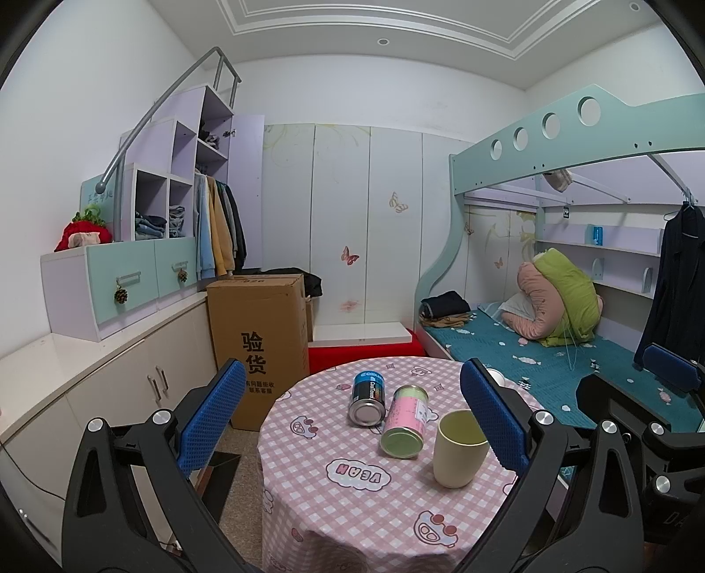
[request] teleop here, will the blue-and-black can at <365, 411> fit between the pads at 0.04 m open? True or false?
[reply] False
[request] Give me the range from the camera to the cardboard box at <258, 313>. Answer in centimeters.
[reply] I'd say 117.5 cm.
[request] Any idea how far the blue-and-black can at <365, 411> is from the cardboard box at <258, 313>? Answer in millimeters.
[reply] It's about 871 mm.
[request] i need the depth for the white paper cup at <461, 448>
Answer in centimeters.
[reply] It's 26.0 cm away.
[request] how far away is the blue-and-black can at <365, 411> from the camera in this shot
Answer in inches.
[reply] Maybe 17.2 in.
